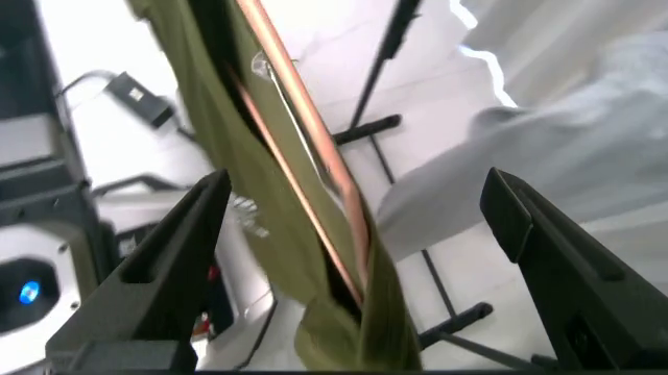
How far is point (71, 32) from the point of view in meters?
1.18

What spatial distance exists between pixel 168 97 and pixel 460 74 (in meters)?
1.12

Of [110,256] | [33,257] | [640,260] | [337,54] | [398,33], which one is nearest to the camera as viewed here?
[33,257]

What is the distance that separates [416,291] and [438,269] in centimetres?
10.7

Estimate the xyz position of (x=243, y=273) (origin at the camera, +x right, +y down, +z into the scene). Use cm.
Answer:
(-21.5, 21.4, 82.8)

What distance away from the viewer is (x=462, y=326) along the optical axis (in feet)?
3.53

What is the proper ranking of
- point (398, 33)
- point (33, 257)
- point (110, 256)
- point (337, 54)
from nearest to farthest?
point (33, 257), point (110, 256), point (398, 33), point (337, 54)

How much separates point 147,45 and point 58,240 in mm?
1109

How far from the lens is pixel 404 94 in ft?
4.34

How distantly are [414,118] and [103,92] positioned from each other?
1.10 m

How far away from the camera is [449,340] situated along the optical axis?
97.4 cm

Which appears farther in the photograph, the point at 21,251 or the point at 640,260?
the point at 640,260

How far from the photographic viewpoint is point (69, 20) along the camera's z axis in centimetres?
119.7

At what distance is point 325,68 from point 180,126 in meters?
0.57

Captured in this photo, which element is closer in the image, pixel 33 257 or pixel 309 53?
pixel 33 257

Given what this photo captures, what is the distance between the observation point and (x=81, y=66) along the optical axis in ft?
3.79

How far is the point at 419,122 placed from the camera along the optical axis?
1.29 m

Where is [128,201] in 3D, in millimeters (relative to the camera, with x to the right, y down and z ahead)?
(-497, 39, 826)

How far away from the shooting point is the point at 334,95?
50.29 inches

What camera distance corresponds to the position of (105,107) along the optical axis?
1123 millimetres

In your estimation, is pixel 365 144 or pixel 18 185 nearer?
pixel 18 185

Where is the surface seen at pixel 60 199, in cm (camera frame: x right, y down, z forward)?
(-30.1, 1.5, 37.2)

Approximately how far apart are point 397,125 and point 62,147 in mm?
1062
